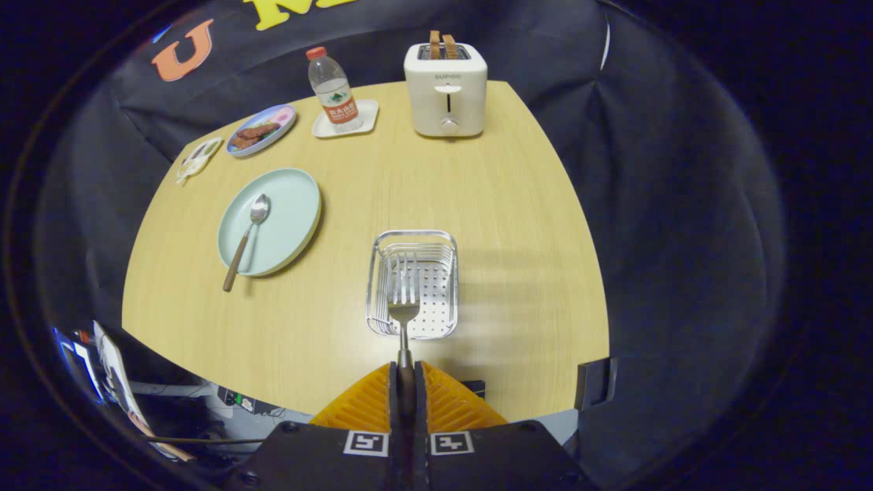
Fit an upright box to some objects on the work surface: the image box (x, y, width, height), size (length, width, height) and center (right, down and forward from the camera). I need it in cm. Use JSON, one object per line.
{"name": "light blue plate", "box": [217, 168, 105, 108], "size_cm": [21.3, 20.4, 2.3], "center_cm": [-28.0, -5.6, 34.4]}

